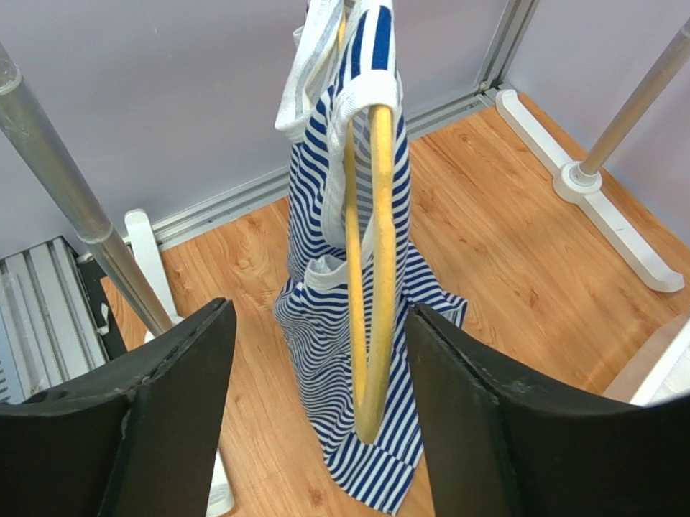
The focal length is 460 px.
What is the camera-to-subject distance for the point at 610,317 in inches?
23.50

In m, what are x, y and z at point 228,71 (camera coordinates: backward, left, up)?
(-0.525, 0.134, 0.216)

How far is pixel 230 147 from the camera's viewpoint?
622 mm

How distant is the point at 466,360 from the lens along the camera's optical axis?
0.305ft

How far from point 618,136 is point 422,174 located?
0.246 metres

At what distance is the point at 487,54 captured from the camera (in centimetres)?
77.9

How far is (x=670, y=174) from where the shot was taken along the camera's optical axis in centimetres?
64.6

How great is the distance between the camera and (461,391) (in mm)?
87

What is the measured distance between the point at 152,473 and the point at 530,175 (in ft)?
2.331

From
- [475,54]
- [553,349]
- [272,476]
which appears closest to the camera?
[272,476]

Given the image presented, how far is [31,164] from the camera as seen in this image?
9.26 inches

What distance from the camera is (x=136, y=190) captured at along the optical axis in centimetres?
59.2

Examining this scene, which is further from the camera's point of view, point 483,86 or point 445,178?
point 483,86

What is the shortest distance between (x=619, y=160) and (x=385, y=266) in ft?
2.332

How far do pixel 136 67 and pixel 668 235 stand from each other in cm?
71.5

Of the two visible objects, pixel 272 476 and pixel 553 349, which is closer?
pixel 272 476

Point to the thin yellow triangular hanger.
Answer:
(383,270)

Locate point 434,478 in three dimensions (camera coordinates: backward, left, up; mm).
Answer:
(-109, -21, -51)
